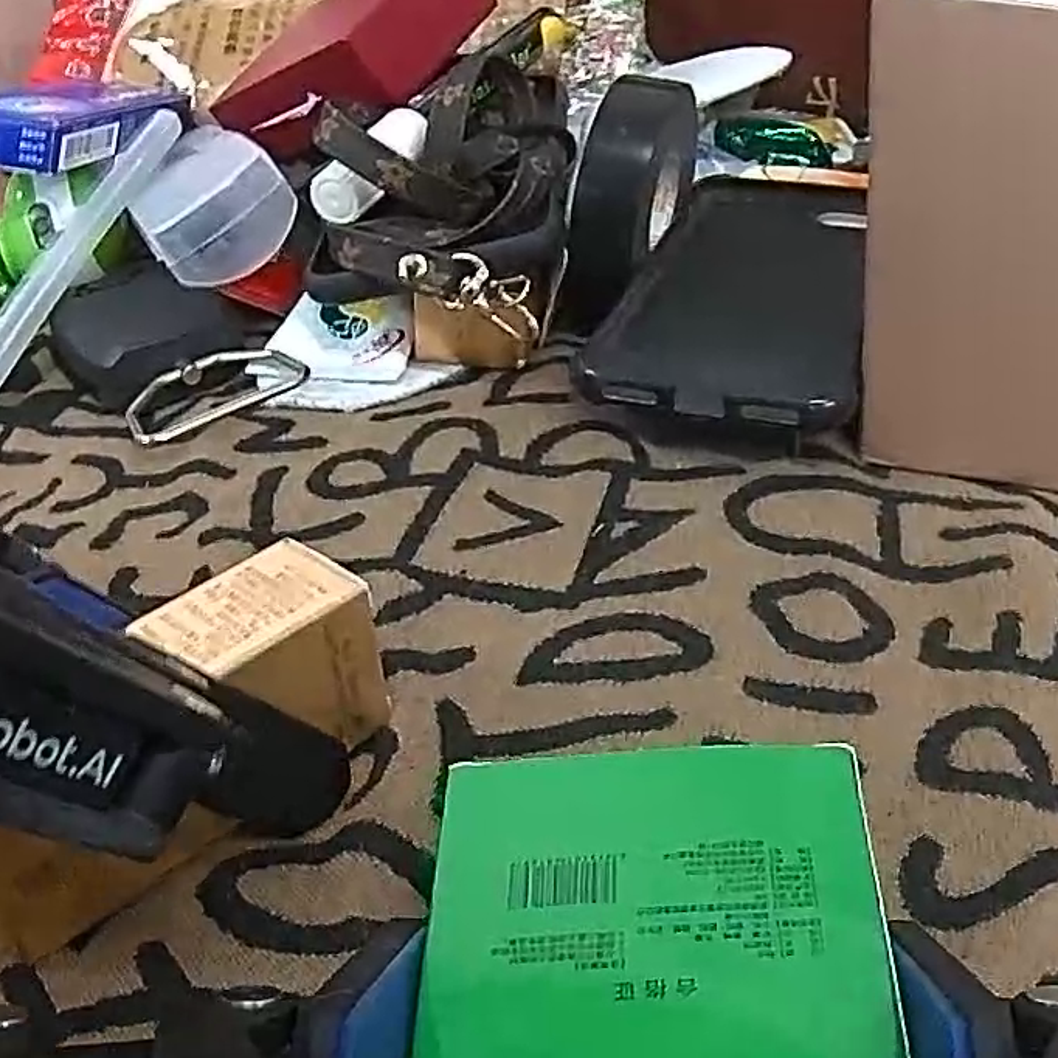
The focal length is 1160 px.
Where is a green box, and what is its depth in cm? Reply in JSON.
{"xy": [656, 967], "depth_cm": 12.2}
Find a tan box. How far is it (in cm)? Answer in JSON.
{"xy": [286, 624], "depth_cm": 17.0}
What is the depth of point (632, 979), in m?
0.12
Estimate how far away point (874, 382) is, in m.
0.27
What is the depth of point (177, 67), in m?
0.40
